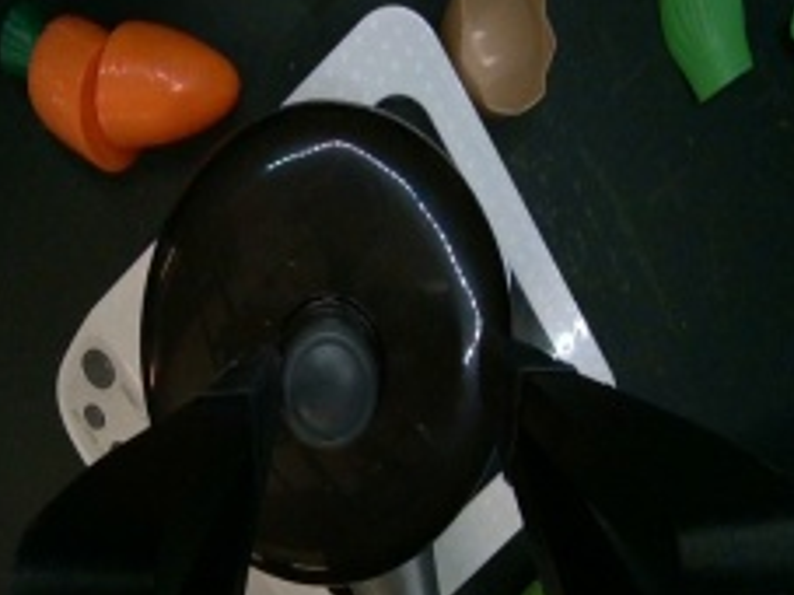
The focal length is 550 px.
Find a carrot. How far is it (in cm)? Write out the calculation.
Location: (159, 85)
Endpoints: (99, 84), (239, 84)
Span in pixels = 239 - 99 = 140 px
Physical span ≈ 5.2 cm
Depth = focal length · physical span / span in pixels = 550 · 5.2 / 140 = 20.4 cm
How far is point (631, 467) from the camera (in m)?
0.081
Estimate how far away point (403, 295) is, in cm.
15.3
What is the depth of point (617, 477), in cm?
8.3
